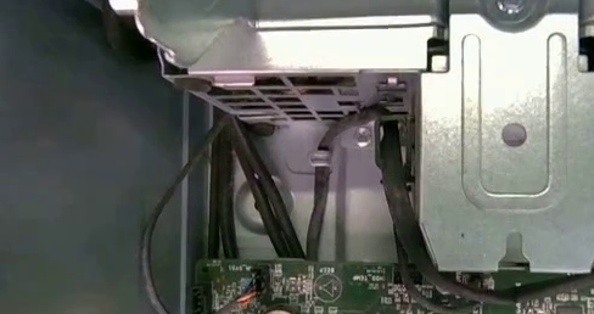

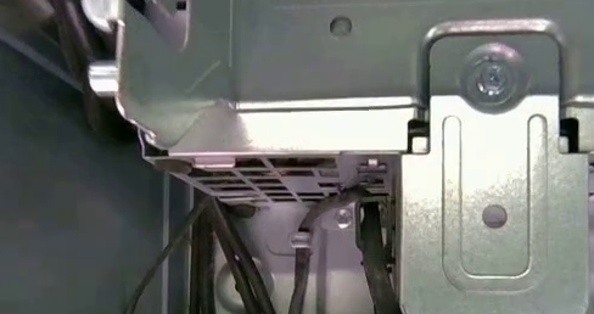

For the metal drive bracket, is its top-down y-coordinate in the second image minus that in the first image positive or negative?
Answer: positive
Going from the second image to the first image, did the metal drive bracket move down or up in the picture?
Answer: up
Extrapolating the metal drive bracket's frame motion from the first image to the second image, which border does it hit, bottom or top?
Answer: bottom
